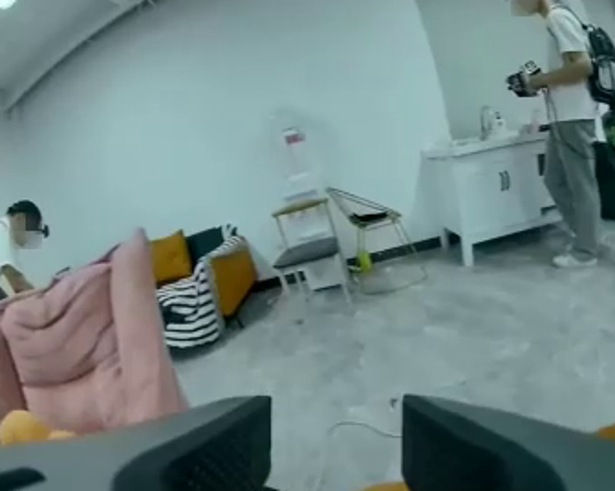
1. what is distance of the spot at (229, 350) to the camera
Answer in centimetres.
164 centimeters
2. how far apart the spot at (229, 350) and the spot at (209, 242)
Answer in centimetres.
95 centimeters
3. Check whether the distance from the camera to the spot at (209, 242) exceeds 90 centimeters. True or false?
true
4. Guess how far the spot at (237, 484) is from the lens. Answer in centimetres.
7 centimeters
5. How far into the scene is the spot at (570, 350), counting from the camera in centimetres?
76 centimeters
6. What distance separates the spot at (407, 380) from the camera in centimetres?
100 centimeters
